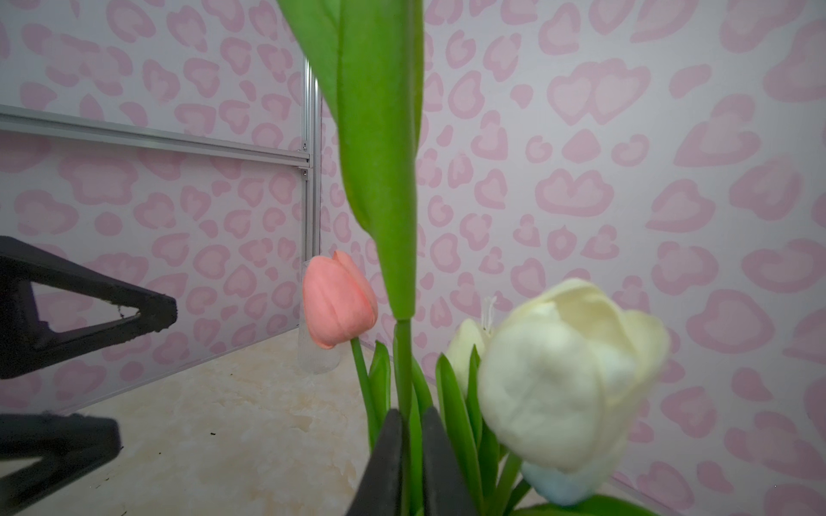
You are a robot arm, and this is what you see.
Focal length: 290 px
The in-plane displacement between the gripper axis and the orange tulip amounts to 3.3 centimeters left and 0.8 centimeters up.
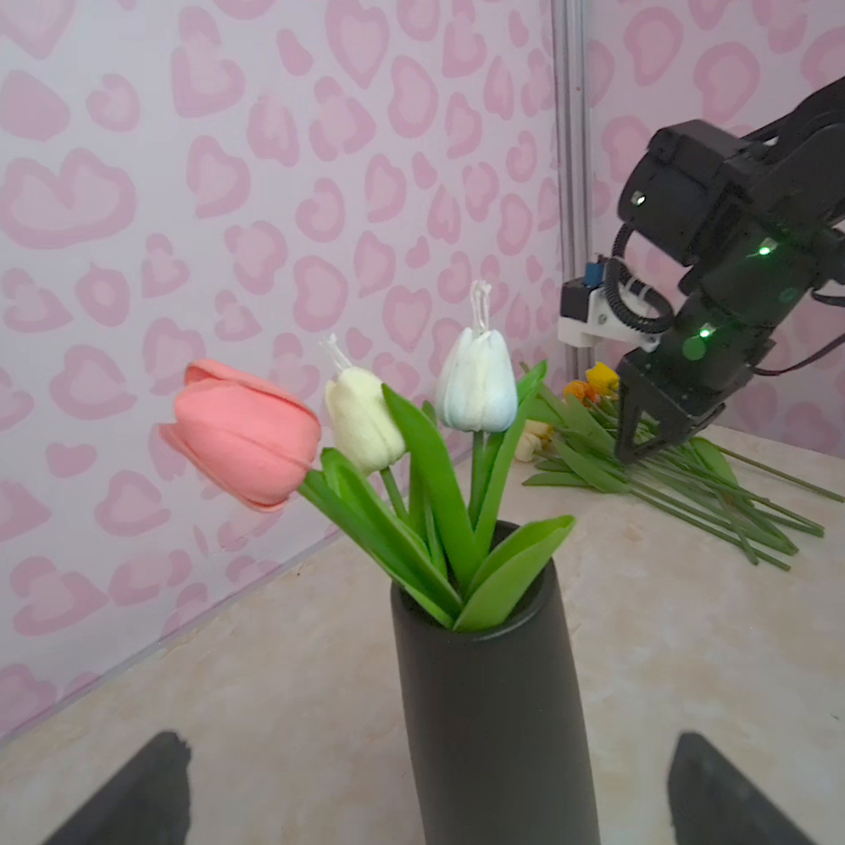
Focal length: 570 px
The in-plane displacement between the gripper axis and the pink tulip amounts to 4.9 centimeters left and 1.4 centimeters up.
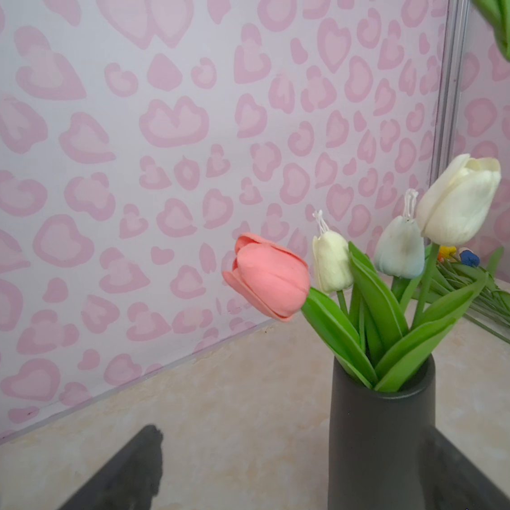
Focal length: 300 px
The in-plane displacement between the gripper axis and the dark vase amounts to 7.3 centimeters right and 17.5 centimeters down.
